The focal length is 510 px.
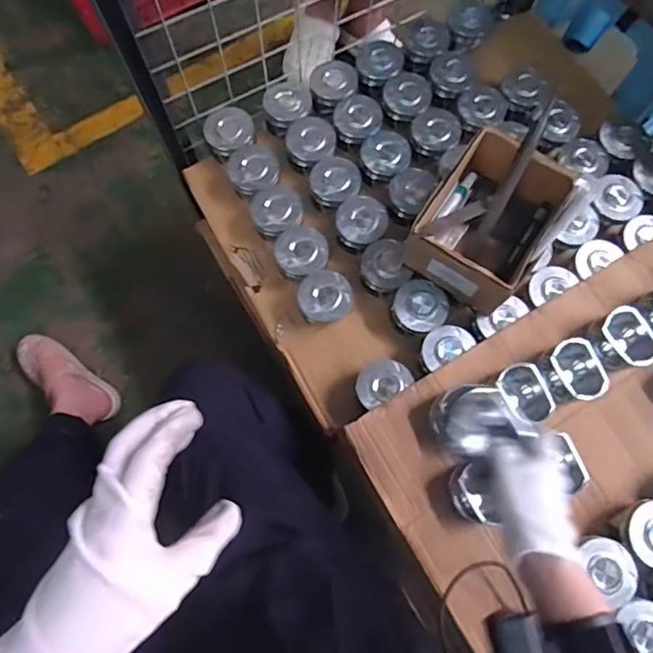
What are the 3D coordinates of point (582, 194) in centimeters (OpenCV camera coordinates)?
(29.1, -15.0, 57.7)

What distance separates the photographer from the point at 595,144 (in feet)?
2.514

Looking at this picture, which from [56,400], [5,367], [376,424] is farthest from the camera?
[5,367]

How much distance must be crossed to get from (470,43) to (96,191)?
2.839ft

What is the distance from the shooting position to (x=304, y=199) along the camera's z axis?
0.775 metres

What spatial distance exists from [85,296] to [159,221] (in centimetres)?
23.6

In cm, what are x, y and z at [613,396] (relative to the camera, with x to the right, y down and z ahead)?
(38.2, 9.3, 67.6)

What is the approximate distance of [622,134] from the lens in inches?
30.32

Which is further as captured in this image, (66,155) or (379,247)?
(66,155)

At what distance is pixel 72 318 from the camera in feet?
3.645

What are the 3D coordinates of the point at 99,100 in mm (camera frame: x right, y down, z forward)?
(-569, -565, 1269)

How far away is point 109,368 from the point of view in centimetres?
107.6

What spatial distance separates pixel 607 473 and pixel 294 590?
44.6 centimetres

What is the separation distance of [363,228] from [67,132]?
2.982 ft

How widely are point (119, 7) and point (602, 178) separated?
0.675 m

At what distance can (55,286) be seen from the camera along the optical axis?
1144mm

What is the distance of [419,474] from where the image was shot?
63.3cm

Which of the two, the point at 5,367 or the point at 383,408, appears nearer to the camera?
the point at 383,408

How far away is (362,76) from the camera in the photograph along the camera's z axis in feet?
2.630

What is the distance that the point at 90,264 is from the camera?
1.151 m

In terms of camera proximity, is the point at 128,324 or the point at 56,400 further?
the point at 128,324

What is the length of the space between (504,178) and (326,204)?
25.6cm

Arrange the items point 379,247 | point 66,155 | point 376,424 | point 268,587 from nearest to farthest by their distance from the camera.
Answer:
point 268,587 < point 376,424 < point 379,247 < point 66,155
